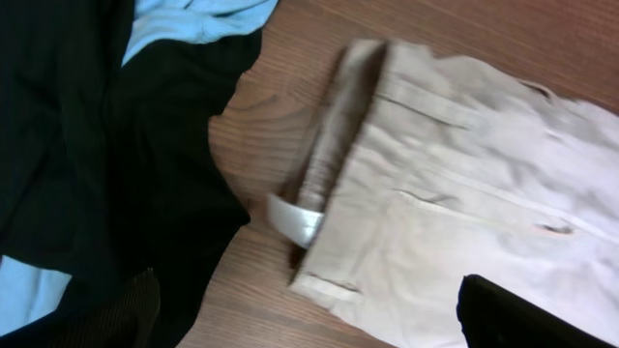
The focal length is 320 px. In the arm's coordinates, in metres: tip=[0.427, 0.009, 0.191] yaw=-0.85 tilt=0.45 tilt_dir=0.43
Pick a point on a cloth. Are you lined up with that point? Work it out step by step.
Cloth: pixel (476, 172)
Spot straight below the gripper: (280, 206)
Error right in the picture: about 0.179 m
Error up in the picture: about 0.033 m
Picture right, in the arm's axes = (cos(yaw), sin(yaw)) = (cos(-0.85), sin(-0.85)) = (0.660, -0.751)
Picture up, in the arm's axes = (-sin(yaw), cos(yaw)) = (0.751, 0.660)
Move = error right * picture right + error up * picture up = 0.179 * (0.660, -0.751) + 0.033 * (0.751, 0.660) = (0.143, -0.113) m
Goal = tip + move = (0.427, 0.009) + (0.143, -0.113) = (0.570, -0.104) m
Distance to move = sqrt(0.143^2 + (-0.113)^2) = 0.182 m
Lined up (within 0.02 m)? 0.182 >= 0.02, so no
